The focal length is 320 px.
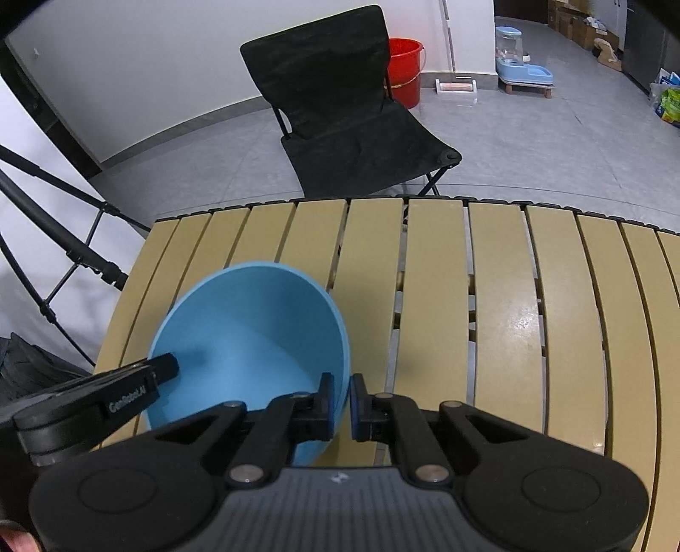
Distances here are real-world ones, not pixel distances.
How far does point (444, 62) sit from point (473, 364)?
5.018 feet

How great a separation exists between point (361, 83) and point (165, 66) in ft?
4.78

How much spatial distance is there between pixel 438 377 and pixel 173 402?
0.18 meters

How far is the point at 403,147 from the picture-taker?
701mm

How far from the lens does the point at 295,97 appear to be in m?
0.66

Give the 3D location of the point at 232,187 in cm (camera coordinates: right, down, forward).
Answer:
(-46.7, -50.7, 121.5)

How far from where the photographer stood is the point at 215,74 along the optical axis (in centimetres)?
131.1

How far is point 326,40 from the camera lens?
546 mm

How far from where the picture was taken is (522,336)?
0.689 ft

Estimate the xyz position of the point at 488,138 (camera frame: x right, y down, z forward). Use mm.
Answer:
(571, -655, 1004)

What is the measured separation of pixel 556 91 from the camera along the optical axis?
108.9cm

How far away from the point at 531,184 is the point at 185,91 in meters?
1.89

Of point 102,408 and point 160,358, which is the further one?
point 160,358

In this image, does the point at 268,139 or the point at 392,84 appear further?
the point at 268,139

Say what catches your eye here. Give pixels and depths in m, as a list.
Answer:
- table [509,297]: 0.225 m
- blue pet feeder [522,67]: 0.995 m
- red bucket [401,69]: 0.981 m

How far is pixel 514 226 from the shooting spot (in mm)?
252

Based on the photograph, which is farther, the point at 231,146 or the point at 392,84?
the point at 231,146

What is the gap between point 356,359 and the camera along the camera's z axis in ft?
0.77
